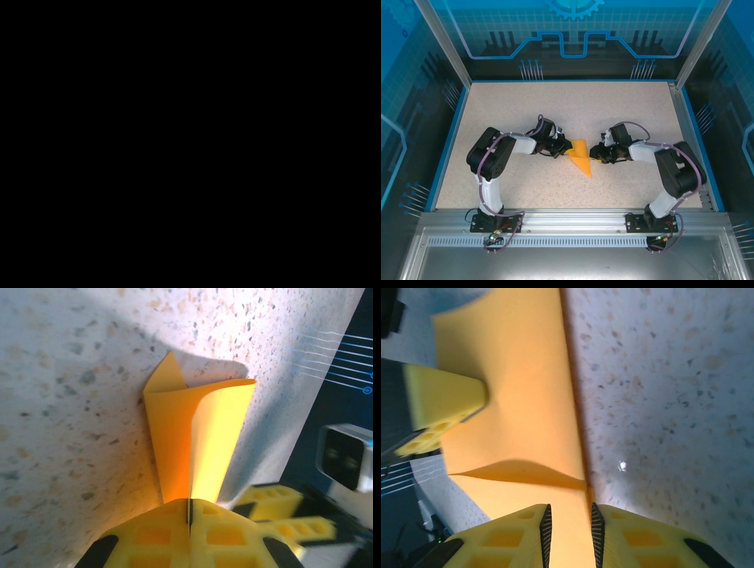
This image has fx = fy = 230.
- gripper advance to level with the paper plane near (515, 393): 5.3 cm.
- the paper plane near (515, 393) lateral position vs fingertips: Left: 3.1 cm.
